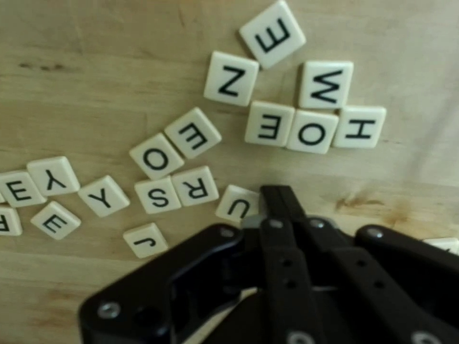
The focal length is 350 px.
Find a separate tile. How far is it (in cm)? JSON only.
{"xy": [272, 34], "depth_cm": 12.9}
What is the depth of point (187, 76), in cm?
14.2
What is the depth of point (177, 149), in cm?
16.0
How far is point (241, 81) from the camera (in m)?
0.139
